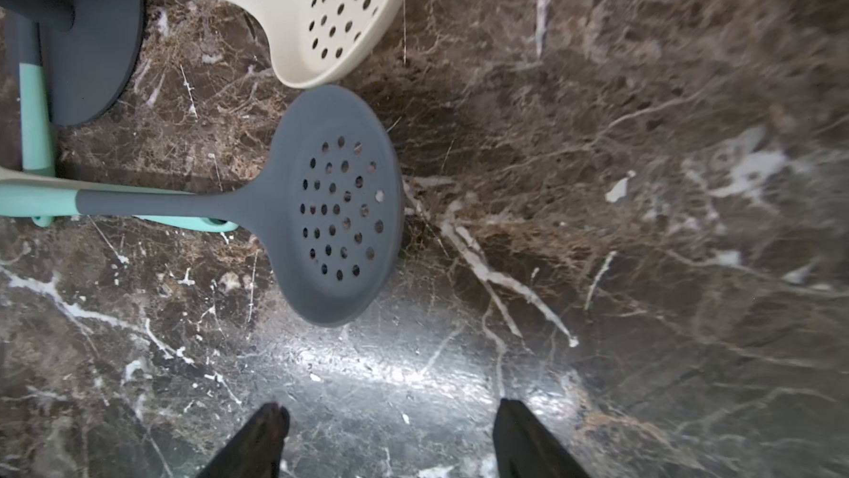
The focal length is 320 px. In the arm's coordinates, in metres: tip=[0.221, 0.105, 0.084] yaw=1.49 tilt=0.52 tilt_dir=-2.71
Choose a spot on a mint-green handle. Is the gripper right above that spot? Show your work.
Mint-green handle: pixel (14, 200)
Going straight down, the gripper lands at: (432, 337)
Error right in the image ≈ -0.269 m
Error up in the image ≈ 0.069 m
Image right, in the arm's axes = (cos(yaw), sin(yaw)) = (cos(1.49), sin(1.49)) = (0.081, 0.997)
Image up, in the arm's axes = (-sin(yaw), cos(yaw)) = (-0.997, 0.081)
Move = error right × image right + error up × image up = -0.269 × (0.081, 0.997) + 0.069 × (-0.997, 0.081) = (-0.091, -0.263) m
New position = tip + move = (0.221, 0.105) + (-0.091, -0.263) = (0.130, -0.158) m
Length of the move = √((-0.091)² + (-0.263)²) = 0.278 m
Lined up (within 0.02 m)? 0.278 ≥ 0.02, so no
